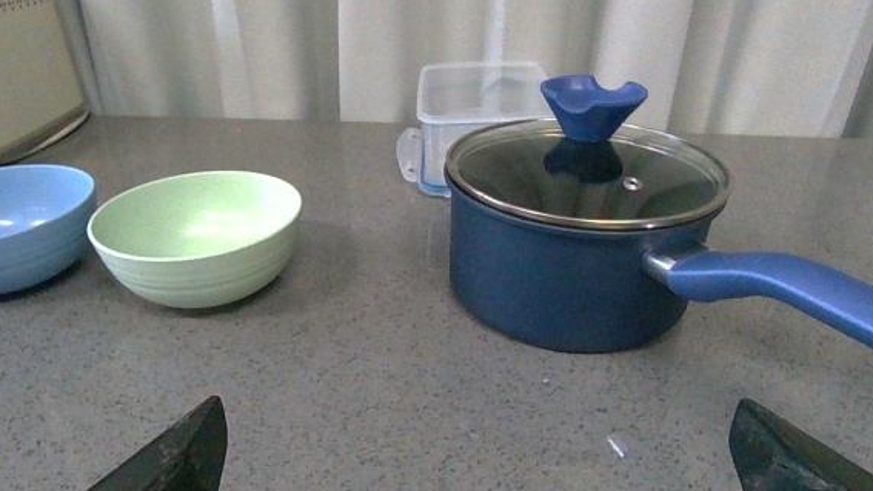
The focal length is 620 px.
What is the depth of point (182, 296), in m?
0.370
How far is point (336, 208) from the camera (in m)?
0.541
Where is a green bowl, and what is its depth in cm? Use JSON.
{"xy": [197, 239], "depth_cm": 46.2}
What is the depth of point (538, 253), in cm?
32.9
